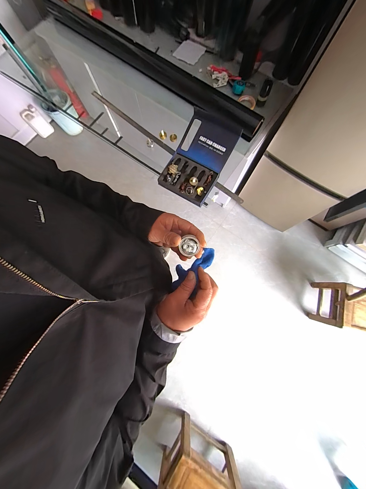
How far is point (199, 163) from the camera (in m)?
0.741
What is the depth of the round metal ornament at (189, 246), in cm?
31.3
